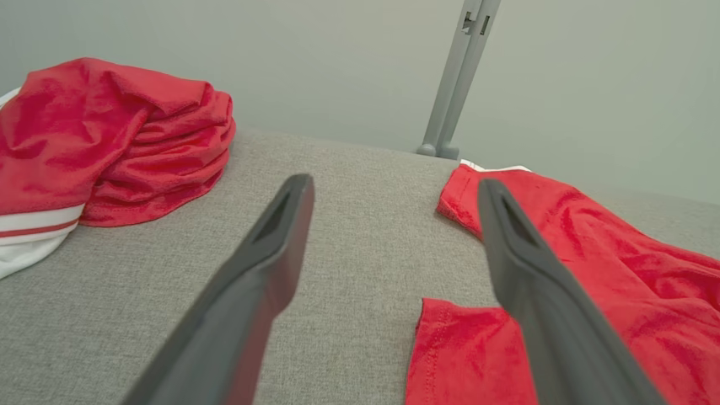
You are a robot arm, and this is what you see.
The red shorts at (652, 300) sits 280 millimeters from the camera.
The spot at pixel (44, 140) sits 264 millimeters from the camera.
The spot at pixel (155, 266) sits 258 millimeters from the camera.
The spot at pixel (129, 157) sits 288 millimeters from the camera.
